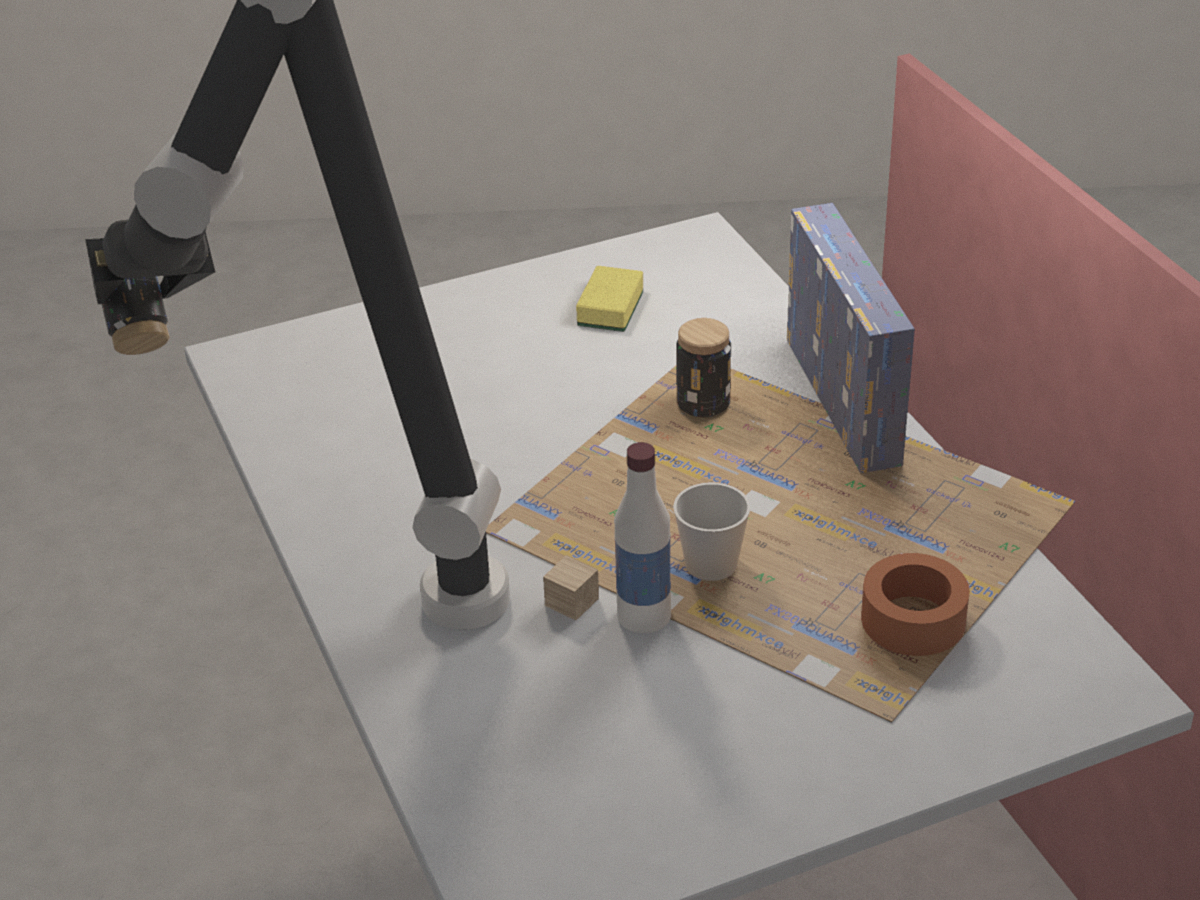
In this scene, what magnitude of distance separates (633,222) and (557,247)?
0.21 metres

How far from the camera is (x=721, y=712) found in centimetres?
205.1

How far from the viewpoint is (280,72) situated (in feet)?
14.66

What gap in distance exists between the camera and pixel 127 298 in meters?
2.00

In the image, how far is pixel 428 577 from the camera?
2.18m

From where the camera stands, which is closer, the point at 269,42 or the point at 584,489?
the point at 269,42

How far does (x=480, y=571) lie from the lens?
2.15 metres

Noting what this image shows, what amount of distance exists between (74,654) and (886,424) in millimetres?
1809

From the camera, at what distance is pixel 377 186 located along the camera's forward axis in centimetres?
186.8

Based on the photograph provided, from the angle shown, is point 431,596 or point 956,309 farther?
point 956,309

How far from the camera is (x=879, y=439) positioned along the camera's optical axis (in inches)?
91.76

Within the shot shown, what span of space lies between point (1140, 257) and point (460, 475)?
0.93 m

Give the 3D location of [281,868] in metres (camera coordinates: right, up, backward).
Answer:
(-0.509, -0.669, -3.116)

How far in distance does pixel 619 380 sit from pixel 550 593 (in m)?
0.44

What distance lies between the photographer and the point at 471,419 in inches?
97.26

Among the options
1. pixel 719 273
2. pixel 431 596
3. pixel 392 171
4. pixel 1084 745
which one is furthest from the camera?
pixel 392 171

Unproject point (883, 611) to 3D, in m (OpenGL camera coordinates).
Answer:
(0.304, -0.173, -2.093)

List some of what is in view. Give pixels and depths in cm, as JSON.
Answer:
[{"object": "block", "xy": [571, 587], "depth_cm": 214.8}]
